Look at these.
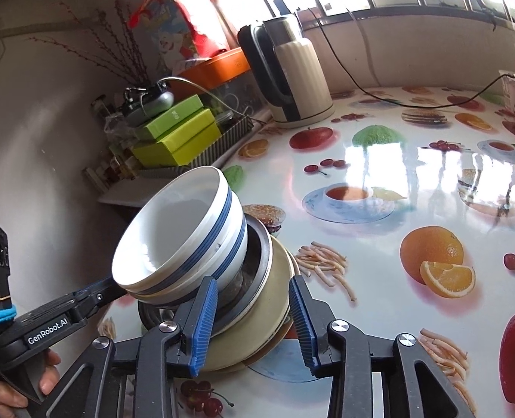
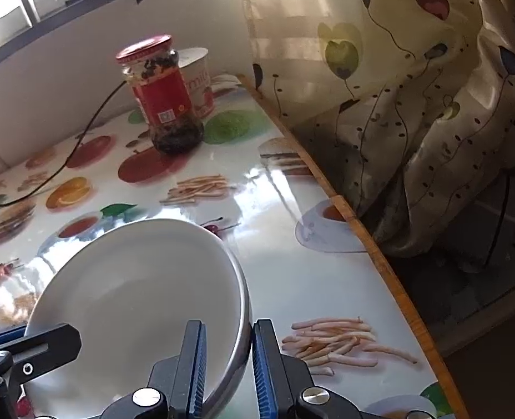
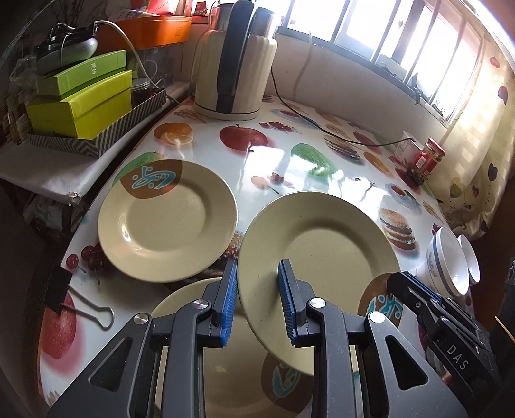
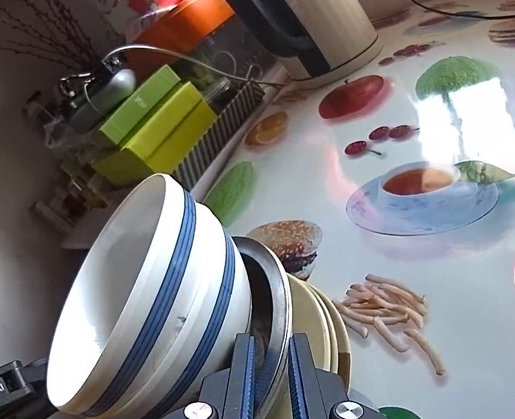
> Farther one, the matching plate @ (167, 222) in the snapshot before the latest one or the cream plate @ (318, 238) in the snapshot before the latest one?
The matching plate
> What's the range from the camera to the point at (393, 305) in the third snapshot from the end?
About 19.5 cm
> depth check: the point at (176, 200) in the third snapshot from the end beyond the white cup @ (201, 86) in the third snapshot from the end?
No
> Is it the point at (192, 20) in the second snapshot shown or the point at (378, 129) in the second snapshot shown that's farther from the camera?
The point at (192, 20) in the second snapshot shown
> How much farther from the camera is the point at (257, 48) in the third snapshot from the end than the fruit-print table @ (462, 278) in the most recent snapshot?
31.9 cm
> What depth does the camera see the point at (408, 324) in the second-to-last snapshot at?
About 17.3 cm
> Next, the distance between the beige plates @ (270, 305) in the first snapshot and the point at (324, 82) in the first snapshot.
About 44.5 cm
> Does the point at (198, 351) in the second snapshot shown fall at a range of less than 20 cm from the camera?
Yes
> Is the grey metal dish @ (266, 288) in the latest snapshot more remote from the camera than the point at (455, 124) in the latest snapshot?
No
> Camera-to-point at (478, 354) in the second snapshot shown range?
About 49.1 cm
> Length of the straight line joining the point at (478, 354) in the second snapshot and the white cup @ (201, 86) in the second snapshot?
About 64.5 cm
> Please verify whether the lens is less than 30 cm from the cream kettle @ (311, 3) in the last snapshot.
No
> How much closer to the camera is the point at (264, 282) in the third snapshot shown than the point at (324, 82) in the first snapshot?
30.0 cm
